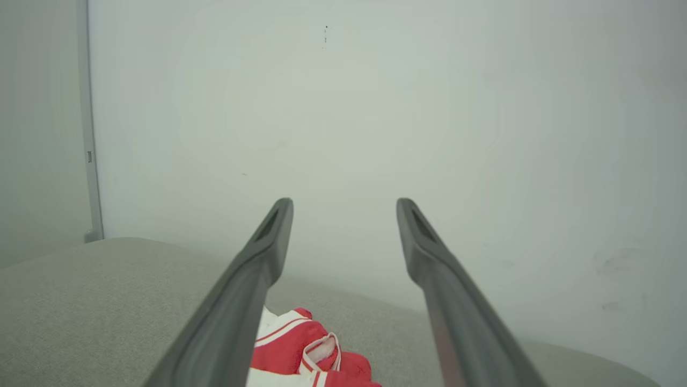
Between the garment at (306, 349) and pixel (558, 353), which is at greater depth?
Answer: pixel (558, 353)
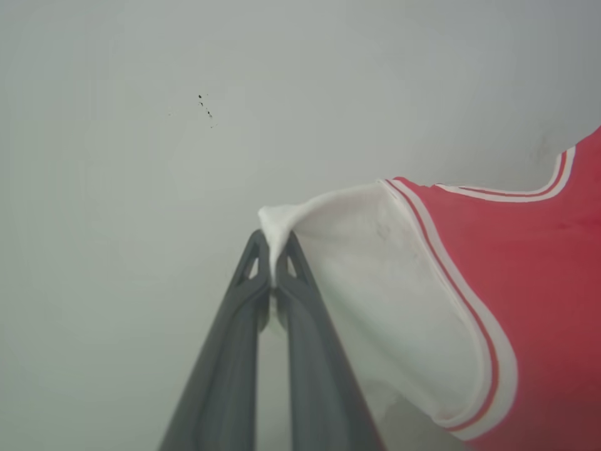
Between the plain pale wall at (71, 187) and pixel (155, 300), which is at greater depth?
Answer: pixel (155, 300)
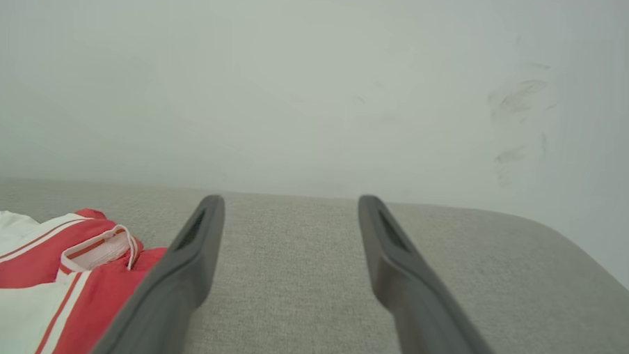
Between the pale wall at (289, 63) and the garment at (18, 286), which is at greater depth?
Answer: pale wall
